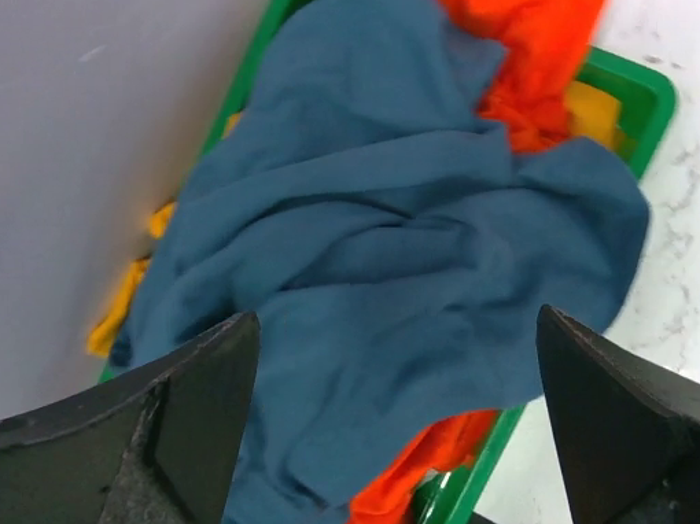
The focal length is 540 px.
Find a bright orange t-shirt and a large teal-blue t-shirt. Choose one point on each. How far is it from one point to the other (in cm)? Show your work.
Bright orange t-shirt: pixel (531, 18), depth ≈ 28.8 cm
Large teal-blue t-shirt: pixel (394, 237), depth ≈ 23.2 cm
Gap across the image ≈ 14.0 cm
Depth gap = 28.8 - 23.2 = 5.6 cm
Total distance = sqrt(gap across the image^2 + depth gap^2) = sqrt(14.0^2 + 5.6^2) = 15.1 cm
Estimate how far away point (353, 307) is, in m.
0.231
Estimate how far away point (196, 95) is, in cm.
29.7
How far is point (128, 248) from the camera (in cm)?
31.2
